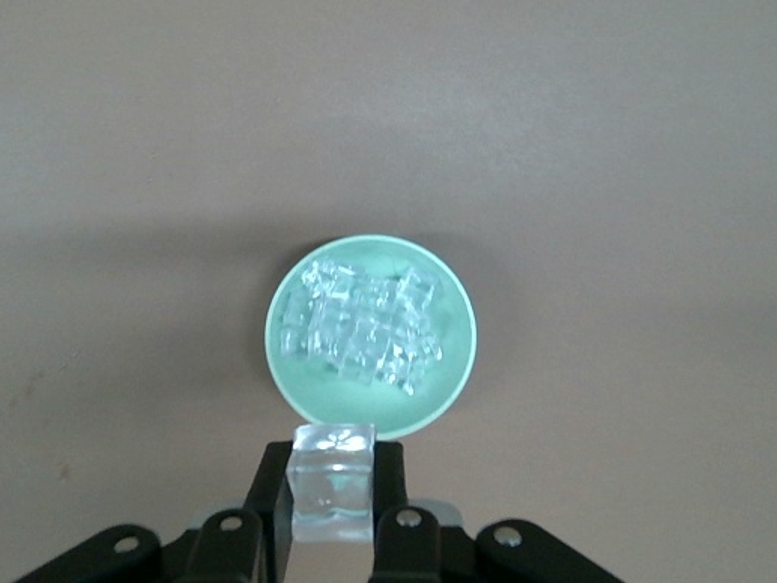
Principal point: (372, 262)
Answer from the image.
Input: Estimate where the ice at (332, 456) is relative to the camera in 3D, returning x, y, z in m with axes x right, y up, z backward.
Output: (-0.009, -0.047, -0.141)
